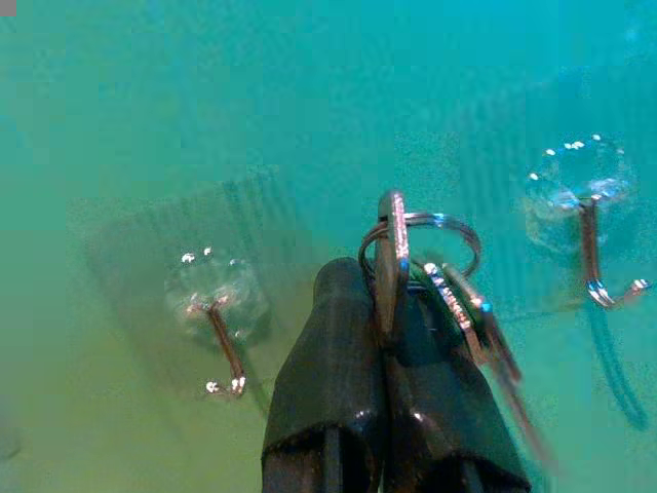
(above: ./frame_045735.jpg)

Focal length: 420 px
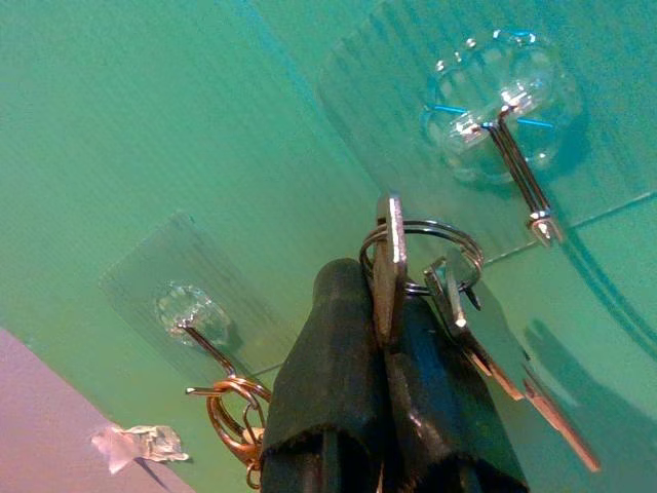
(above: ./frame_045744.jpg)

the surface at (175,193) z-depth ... 0.145 m
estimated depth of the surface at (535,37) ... 0.093 m
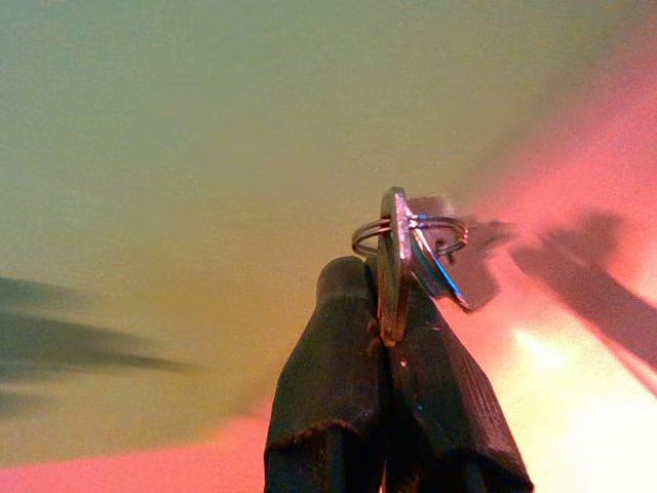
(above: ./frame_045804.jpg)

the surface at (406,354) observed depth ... 0.065 m
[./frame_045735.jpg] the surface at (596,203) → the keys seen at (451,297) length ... 0.058 m
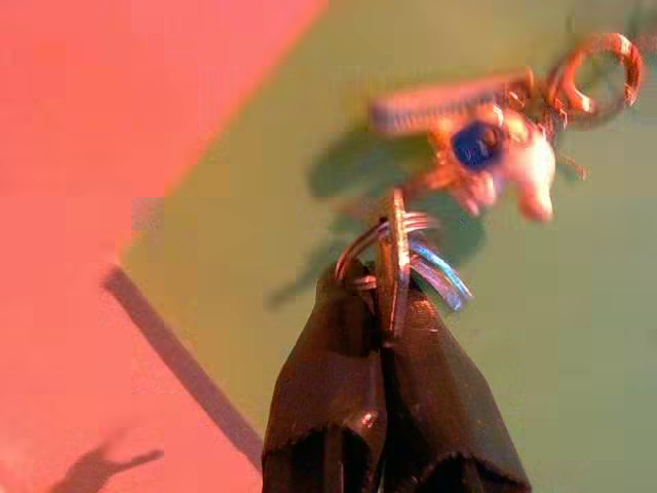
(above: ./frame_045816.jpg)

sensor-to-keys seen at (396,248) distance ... 0.082 m
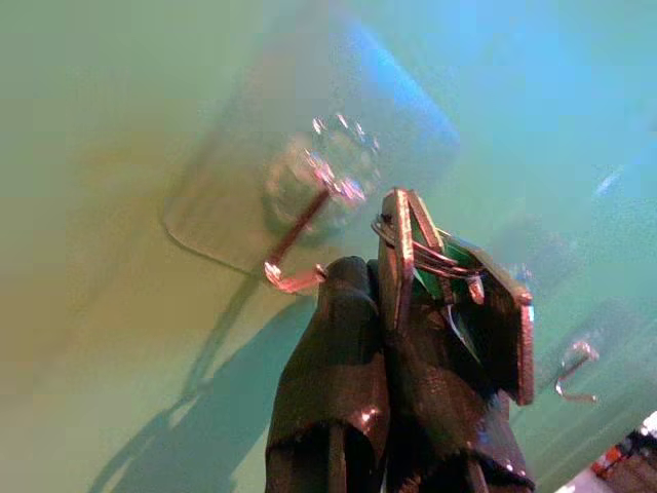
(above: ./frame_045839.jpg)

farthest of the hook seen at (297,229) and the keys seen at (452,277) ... the hook
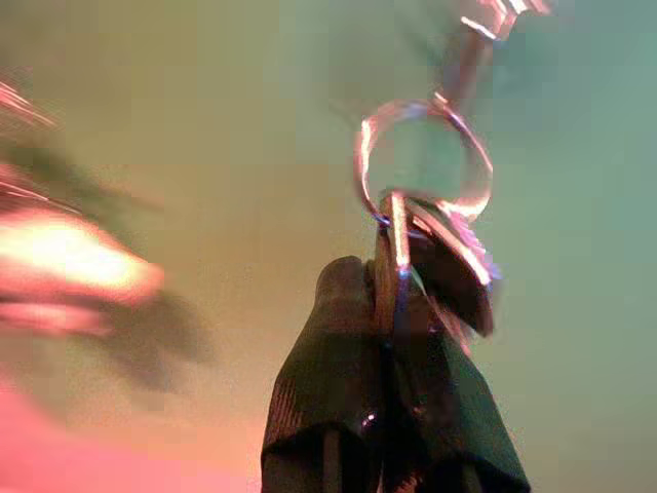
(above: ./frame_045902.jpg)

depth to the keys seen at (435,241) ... 0.081 m
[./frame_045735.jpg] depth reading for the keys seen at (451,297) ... 0.080 m
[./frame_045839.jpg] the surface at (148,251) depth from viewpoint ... 0.098 m
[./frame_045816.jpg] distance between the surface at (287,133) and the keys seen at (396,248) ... 0.112 m
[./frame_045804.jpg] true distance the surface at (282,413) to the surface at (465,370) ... 0.028 m
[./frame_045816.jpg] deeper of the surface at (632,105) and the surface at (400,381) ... the surface at (632,105)
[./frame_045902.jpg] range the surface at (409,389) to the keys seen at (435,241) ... 0.031 m
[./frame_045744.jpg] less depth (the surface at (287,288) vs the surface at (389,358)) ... the surface at (389,358)
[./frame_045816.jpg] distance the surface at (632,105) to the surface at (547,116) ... 0.025 m
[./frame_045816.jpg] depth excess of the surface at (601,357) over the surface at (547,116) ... 0.035 m
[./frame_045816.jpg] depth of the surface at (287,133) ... 0.178 m
